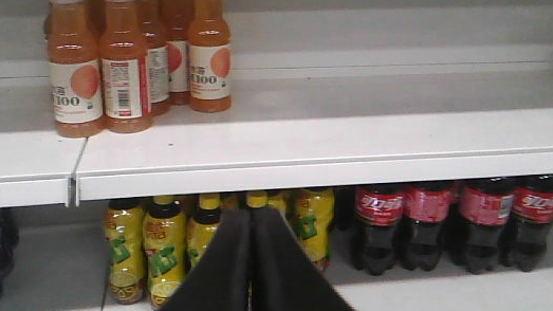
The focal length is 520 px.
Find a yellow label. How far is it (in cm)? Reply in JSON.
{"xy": [123, 223], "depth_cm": 77.8}
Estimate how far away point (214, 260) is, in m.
0.09
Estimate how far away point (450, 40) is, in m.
0.99
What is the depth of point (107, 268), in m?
0.92
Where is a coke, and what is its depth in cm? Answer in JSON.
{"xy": [539, 191], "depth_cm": 85.8}
